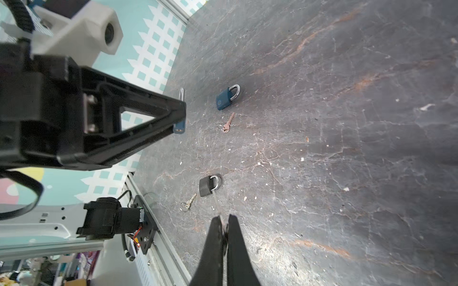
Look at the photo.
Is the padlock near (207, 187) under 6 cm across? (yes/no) yes
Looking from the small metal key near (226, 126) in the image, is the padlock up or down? down
